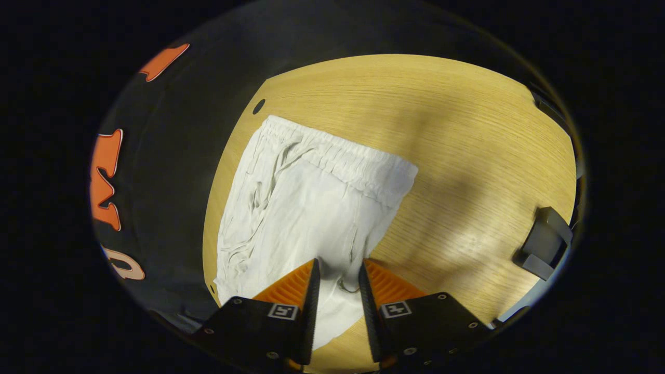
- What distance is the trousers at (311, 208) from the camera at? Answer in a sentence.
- The depth is 17.6 centimeters.
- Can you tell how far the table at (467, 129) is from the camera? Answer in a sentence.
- It's about 10.8 centimeters away.
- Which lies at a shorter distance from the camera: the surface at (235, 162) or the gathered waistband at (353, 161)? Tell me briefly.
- Looks like the gathered waistband at (353, 161).
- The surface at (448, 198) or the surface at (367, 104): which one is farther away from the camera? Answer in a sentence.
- I think the surface at (367, 104).
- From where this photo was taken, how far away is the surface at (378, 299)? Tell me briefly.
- Looks like 7.6 centimeters.
